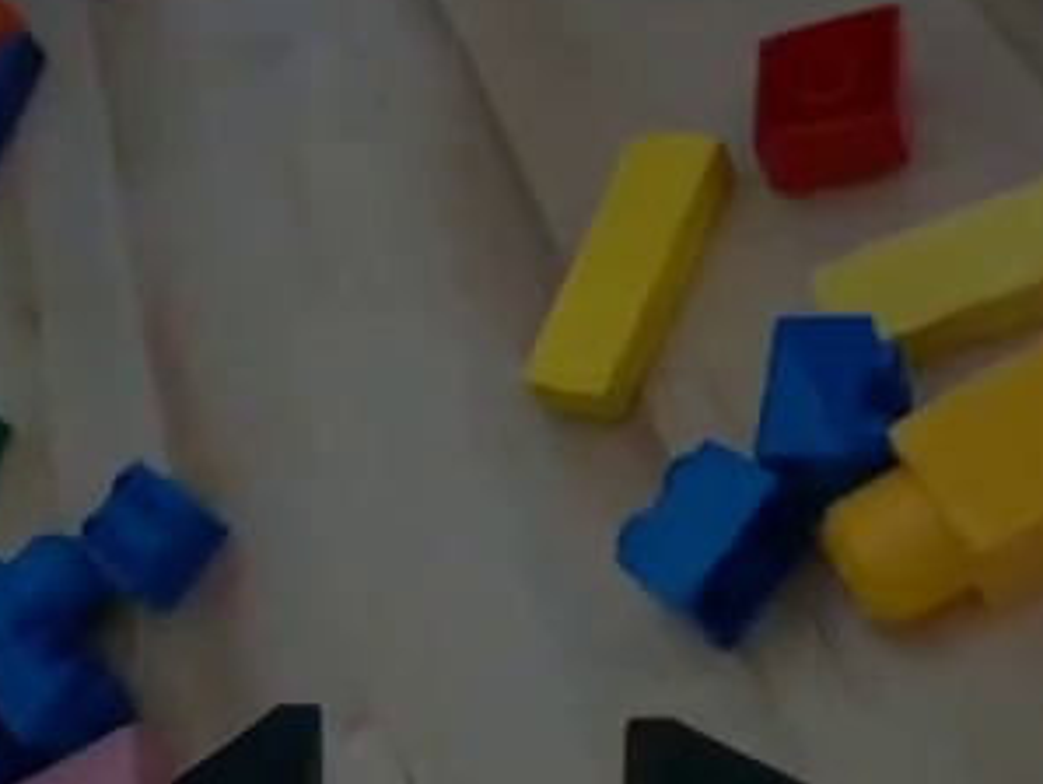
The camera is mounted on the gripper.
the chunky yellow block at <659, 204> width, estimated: 2.7 cm
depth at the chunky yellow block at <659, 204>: 28.2 cm
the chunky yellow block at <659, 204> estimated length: 7.6 cm
